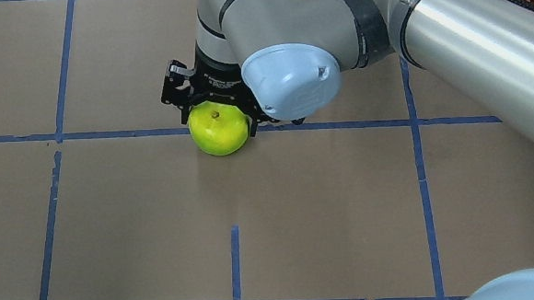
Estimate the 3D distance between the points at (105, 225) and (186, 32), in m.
0.311
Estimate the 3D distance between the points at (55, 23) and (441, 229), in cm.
62.5
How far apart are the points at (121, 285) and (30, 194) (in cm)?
18.1
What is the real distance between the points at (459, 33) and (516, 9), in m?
0.040
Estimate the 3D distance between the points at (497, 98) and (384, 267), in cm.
40.9
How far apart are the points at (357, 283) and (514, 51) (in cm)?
43.6
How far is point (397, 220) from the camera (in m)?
0.821
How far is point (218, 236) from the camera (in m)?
0.827
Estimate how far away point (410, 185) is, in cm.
83.7
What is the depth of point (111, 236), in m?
0.831
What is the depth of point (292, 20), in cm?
54.7
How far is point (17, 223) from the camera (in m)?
0.846
